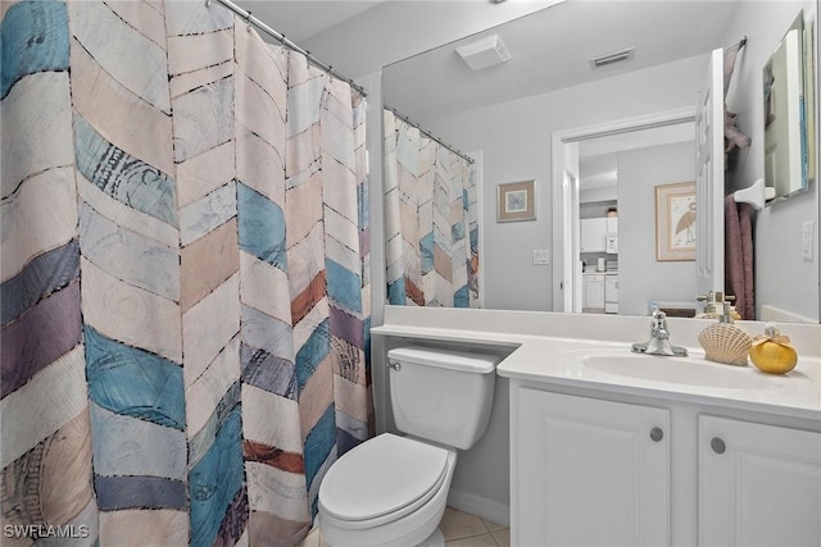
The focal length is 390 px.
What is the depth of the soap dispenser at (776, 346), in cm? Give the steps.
Endpoints: (755, 337), (792, 371)
Real size ≈ 12.7 cm
Size in the image = sqrt((792 - 755)^2 + (371 - 337)^2) = 50 px
Distance = focal length * real size / size in the image = 390 * 12.7 / 50 = 99.1 cm
